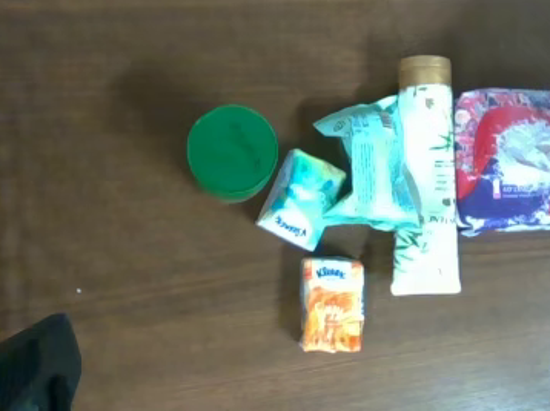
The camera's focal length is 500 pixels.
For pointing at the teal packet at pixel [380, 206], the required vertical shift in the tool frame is down.
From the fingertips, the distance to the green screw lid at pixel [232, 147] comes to 11.0 inches.
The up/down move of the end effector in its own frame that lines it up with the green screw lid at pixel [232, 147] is 3.0 inches down.
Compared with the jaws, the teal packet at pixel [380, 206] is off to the right.
